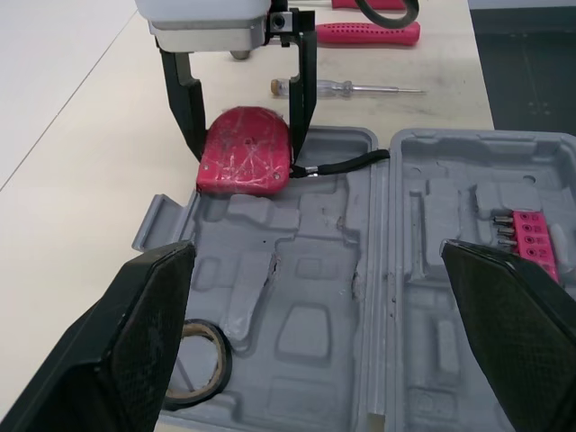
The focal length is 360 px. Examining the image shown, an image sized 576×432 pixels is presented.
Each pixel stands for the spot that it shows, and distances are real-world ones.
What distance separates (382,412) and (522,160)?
0.608ft

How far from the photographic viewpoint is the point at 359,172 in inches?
9.10

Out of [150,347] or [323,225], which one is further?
[323,225]

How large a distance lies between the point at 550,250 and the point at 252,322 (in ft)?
0.534

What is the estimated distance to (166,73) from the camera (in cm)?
19.5

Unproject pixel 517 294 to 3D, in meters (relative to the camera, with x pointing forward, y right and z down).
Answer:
(0.069, 0.045, 0.015)

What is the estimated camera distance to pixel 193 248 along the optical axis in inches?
3.91

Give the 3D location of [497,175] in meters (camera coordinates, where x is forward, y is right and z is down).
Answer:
(0.234, 0.137, -0.028)

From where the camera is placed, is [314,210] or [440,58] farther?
[440,58]

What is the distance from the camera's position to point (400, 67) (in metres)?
0.321

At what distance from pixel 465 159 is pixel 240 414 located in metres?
0.211

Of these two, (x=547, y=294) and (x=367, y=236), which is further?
(x=367, y=236)

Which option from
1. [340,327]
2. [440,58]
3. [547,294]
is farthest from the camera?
[440,58]

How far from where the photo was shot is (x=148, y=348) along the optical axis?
6.7cm

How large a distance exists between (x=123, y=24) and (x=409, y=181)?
1.353 feet

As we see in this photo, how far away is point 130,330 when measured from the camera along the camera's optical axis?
60 mm

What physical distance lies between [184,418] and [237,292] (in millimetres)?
65

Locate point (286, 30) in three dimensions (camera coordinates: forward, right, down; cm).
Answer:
(18.2, -0.2, -9.8)

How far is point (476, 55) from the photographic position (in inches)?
12.52

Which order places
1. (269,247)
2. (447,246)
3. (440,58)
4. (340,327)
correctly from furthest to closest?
(440,58)
(269,247)
(340,327)
(447,246)

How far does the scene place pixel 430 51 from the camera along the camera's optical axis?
329 mm

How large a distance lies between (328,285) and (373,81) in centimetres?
20.2

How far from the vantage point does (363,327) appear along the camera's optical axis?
0.176m
